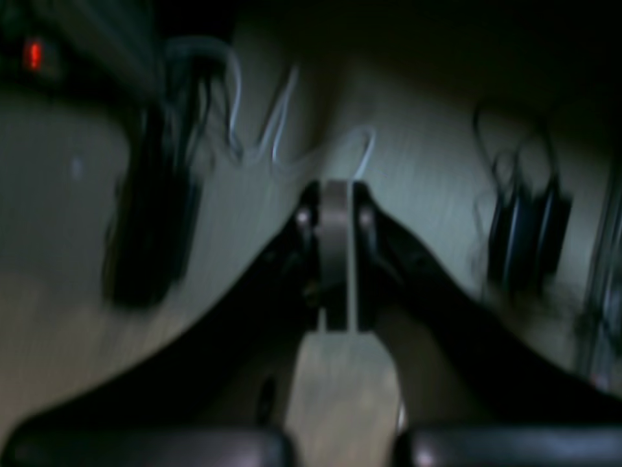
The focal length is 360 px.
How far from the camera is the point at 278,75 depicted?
329mm

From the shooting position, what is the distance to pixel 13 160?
12.89 inches

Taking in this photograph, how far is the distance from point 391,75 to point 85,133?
0.922 ft

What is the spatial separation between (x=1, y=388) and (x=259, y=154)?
0.302 m

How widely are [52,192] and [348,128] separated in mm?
267

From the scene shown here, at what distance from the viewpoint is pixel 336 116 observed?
0.335m

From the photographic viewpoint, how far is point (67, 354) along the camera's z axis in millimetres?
337

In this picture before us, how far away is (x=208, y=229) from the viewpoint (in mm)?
336

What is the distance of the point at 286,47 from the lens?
1.077 ft

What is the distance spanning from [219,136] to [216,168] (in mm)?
28

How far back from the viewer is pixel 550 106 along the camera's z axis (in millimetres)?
352

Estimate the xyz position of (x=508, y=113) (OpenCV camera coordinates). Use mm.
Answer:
(205, -125, 349)

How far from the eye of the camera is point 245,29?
1.065 ft

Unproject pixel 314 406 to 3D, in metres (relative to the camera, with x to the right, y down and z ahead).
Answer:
(0.004, 0.164, 0.337)
